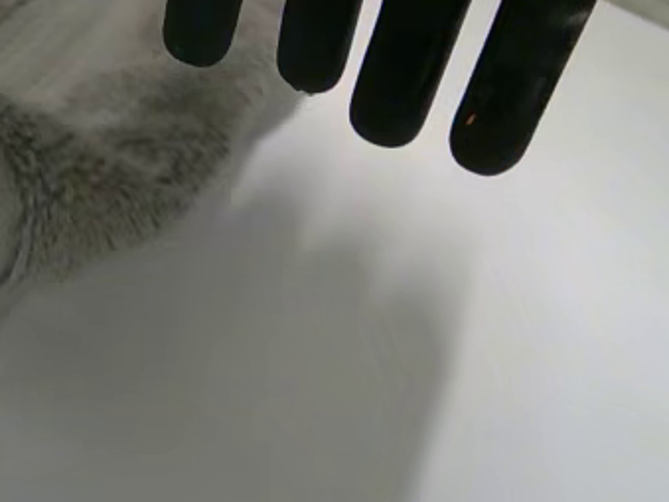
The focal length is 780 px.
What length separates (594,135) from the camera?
17.86 inches

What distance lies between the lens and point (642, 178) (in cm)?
44.1

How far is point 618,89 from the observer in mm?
502

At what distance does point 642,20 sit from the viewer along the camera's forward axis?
60.0cm
